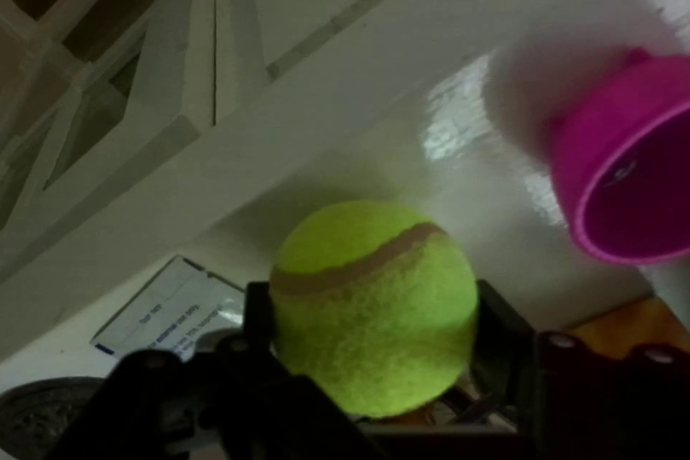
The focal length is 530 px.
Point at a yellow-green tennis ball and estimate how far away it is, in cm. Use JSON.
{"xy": [373, 292], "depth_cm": 13.3}
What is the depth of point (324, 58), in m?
0.20
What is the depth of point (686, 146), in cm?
15.2
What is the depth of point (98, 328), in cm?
21.0
